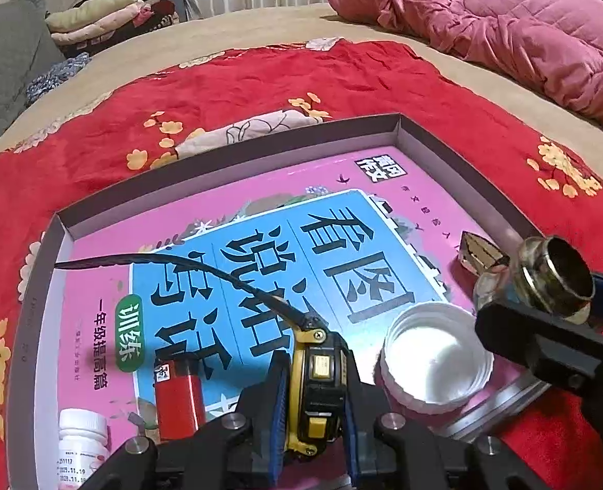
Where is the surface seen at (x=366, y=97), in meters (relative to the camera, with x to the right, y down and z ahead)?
(0.075, -0.177, 0.345)

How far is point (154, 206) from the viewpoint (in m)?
0.227

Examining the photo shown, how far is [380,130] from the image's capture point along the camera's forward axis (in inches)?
9.97

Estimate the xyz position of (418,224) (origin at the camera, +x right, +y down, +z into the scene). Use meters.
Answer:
(0.075, -0.014, 0.195)

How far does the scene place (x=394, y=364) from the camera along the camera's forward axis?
0.417 ft

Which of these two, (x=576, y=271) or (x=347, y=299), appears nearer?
(x=576, y=271)

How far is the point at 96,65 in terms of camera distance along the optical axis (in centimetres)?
82.4

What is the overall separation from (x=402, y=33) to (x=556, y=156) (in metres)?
0.648

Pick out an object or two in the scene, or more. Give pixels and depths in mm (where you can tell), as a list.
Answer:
- pink quilt (551, 36)
- red flowered blanket (225, 88): 372 mm

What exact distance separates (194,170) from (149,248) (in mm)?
69

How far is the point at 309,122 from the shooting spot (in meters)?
0.283

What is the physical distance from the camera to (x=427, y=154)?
0.229 metres

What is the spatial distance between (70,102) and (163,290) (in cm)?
66.7

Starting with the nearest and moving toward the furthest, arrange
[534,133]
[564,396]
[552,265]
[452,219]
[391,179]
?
[552,265], [564,396], [452,219], [391,179], [534,133]

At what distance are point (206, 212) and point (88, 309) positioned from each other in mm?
106

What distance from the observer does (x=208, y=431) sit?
2.75 inches

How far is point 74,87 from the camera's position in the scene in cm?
64.5

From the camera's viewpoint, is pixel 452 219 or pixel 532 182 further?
pixel 532 182
